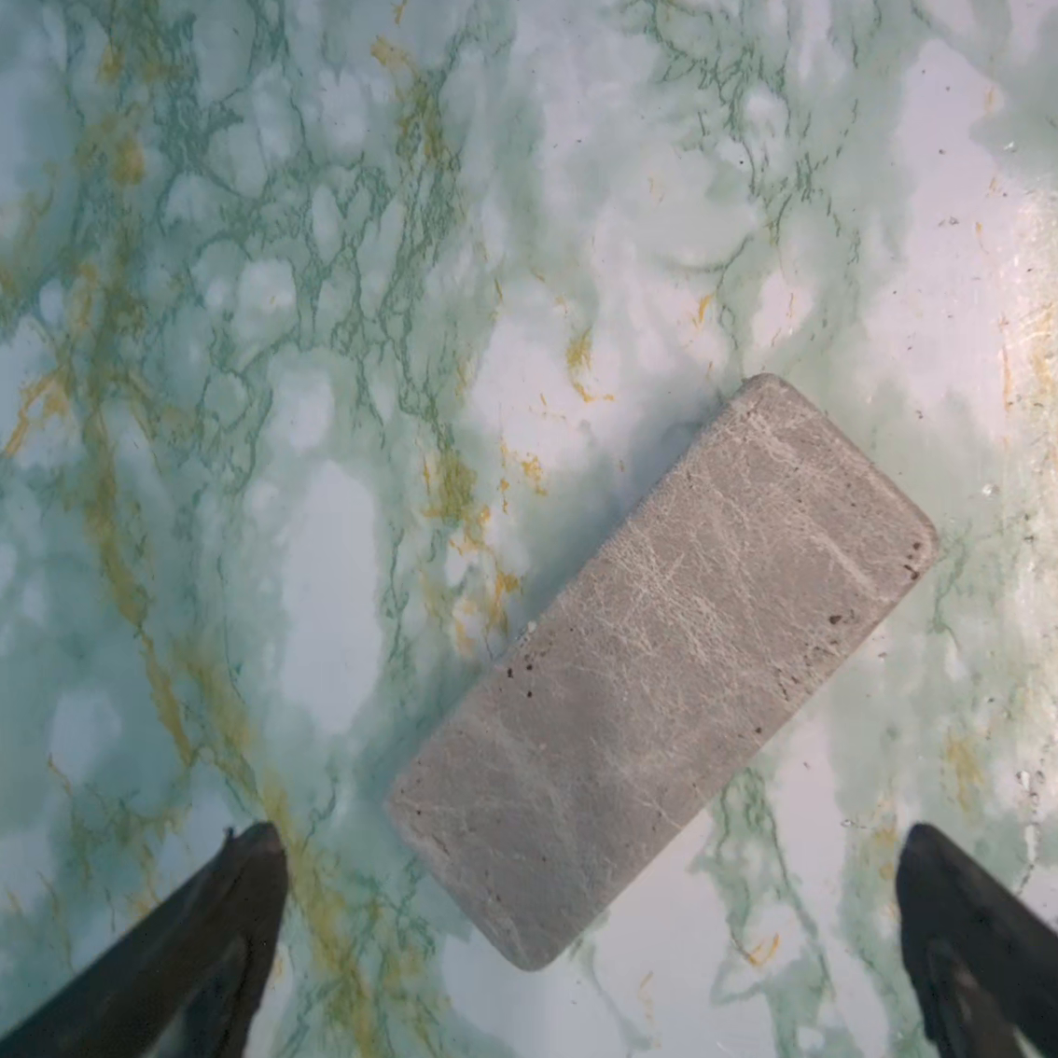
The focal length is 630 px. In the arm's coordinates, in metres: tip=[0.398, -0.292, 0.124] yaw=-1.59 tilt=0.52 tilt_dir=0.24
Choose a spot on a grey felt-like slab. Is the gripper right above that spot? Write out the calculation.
Grey felt-like slab: at (771, 549)
Spot straight below the gripper: (622, 709)
Gap right in the picture ≈ 0.039 m
Gap up in the picture ≈ 0.042 m
Picture right, in the arm's axes = (cos(yaw), sin(yaw)) = (cos(-1.59), sin(-1.59)) = (-0.019, -1.000)
Picture up, in the arm's axes = (-sin(yaw), cos(yaw)) = (1.000, -0.019)
Move = gap right · picture right + gap up · picture up = 0.039 · (-0.019, -1.000) + 0.042 · (1.000, -0.019) = (0.041, -0.040) m
Target = tip + move = (0.398, -0.292) + (0.041, -0.040) = (0.439, -0.332) m
Distance to move = √(0.041² + (-0.040)²) = 0.057 m
Lined up (within 0.02 m)? 0.057 ≥ 0.02, so no
